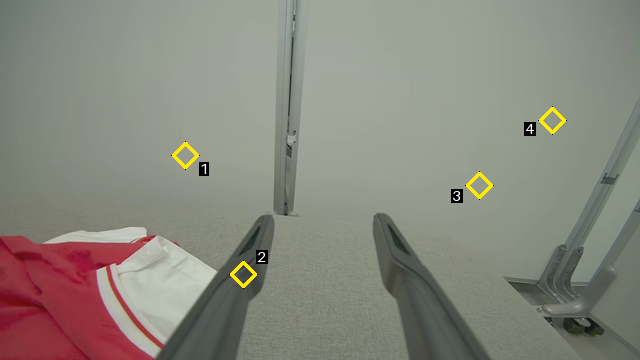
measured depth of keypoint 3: 74.8 centimeters
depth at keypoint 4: 68.1 centimeters
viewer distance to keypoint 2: 7.5 centimeters
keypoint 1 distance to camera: 73.4 centimeters
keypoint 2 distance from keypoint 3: 85.1 centimeters
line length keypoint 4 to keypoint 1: 107.8 centimeters
